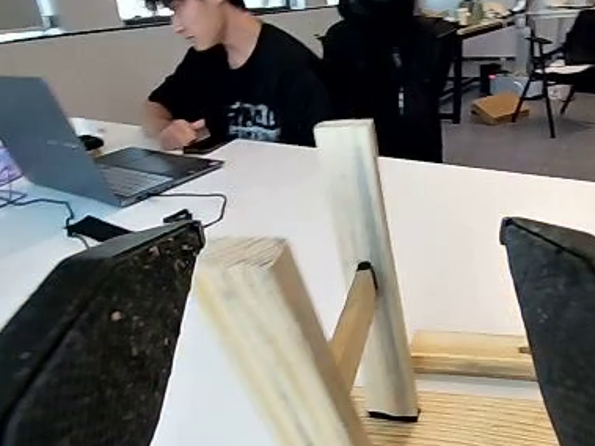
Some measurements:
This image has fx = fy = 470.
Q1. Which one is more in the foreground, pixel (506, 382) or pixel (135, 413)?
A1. pixel (135, 413)

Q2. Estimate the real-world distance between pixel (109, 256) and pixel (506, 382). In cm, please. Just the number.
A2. 38.3

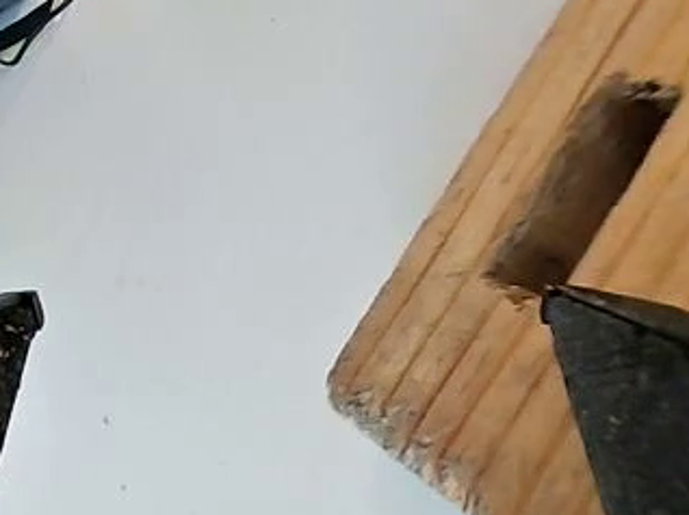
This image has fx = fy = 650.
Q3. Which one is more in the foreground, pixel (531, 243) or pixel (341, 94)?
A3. pixel (531, 243)

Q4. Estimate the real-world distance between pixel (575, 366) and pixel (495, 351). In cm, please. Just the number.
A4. 2.8

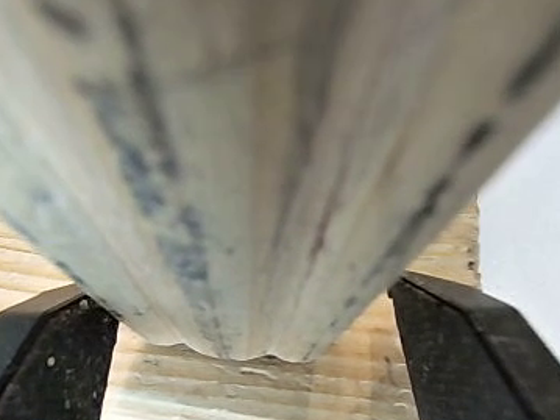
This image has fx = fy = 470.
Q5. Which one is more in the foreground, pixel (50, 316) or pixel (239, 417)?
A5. pixel (50, 316)

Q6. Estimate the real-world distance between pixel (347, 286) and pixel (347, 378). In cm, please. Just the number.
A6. 4.2

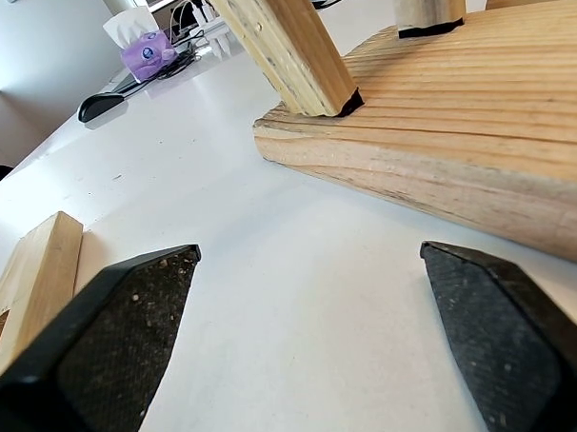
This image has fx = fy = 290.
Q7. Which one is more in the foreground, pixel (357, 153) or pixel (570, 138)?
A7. pixel (570, 138)

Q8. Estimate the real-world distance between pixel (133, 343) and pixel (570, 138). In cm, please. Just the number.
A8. 13.2

